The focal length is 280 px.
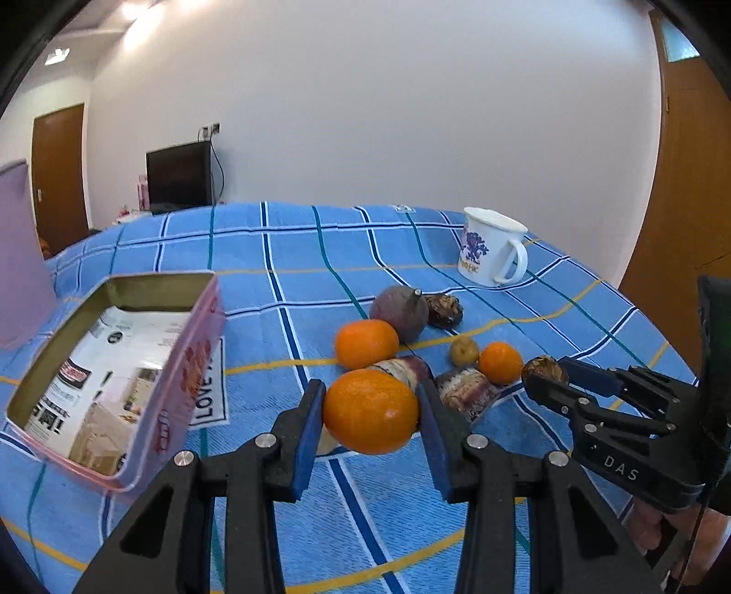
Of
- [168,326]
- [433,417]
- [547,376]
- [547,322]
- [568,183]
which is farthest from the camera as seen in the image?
[568,183]

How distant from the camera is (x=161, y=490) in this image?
4.8 cm

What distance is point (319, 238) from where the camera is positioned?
38.2 centimetres

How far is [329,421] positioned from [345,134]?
4.677ft

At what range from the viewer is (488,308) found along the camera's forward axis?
12.16 inches

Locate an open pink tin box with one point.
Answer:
(114, 366)

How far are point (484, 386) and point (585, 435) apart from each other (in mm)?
77

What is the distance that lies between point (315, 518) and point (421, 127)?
1.381 metres

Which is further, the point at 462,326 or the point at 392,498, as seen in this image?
the point at 462,326

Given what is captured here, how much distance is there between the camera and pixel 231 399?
0.565ft

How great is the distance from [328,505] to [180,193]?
6.764 ft

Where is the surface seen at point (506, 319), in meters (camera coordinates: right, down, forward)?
(0.155, 0.005, 0.290)

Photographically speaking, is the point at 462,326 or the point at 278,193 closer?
the point at 462,326

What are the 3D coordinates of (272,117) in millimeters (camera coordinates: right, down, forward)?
(-532, -1093, 1205)

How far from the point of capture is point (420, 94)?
0.980m

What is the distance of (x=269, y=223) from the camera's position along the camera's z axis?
1.196ft

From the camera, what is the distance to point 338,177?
1.303m

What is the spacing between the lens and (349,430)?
0.099 metres
